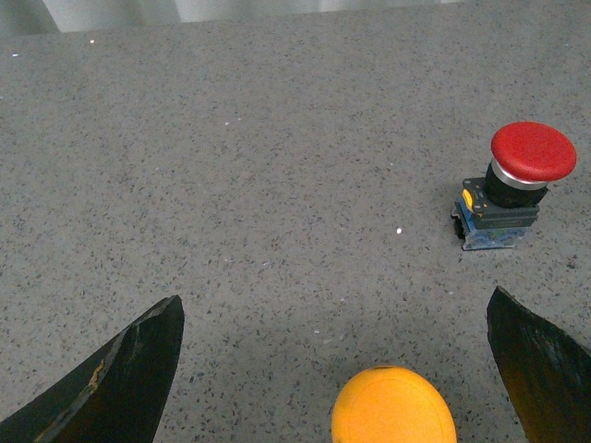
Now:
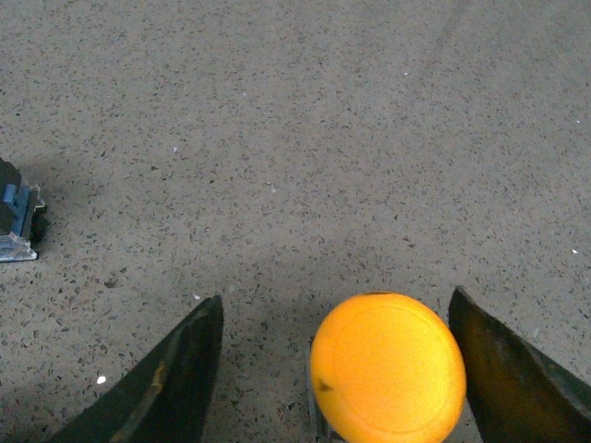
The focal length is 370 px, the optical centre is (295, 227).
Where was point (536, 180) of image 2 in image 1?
out of view
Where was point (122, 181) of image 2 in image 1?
hidden
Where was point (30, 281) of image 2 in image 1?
[515, 262]
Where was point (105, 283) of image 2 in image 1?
[567, 265]
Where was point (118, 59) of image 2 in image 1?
[478, 108]
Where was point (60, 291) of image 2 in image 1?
[539, 269]
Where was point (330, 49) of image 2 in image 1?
out of view
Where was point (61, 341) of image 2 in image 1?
[560, 302]
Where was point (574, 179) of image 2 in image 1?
out of view
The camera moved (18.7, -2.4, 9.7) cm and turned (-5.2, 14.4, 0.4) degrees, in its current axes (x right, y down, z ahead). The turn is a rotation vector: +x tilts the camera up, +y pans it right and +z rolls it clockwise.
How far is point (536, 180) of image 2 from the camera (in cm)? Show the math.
Match in image 1: out of view, so can't triangulate
Depth: about 23.8 cm
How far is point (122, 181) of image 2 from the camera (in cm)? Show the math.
Match in image 1: hidden, so can't triangulate
Depth: about 18.7 cm
